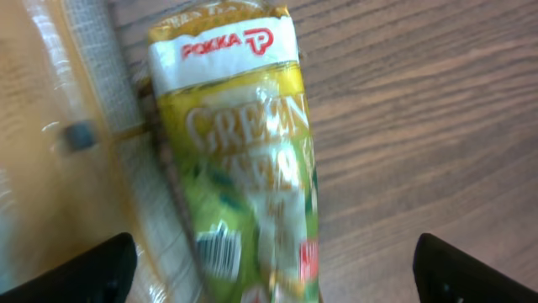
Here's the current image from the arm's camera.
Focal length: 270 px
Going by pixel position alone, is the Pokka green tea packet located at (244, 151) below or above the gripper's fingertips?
Above.
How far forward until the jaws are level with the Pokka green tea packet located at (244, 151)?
13 mm forward.
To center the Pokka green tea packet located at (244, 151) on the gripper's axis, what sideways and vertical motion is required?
8 mm left; 31 mm up.
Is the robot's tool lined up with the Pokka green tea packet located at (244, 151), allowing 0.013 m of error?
No
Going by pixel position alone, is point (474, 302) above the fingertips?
No.
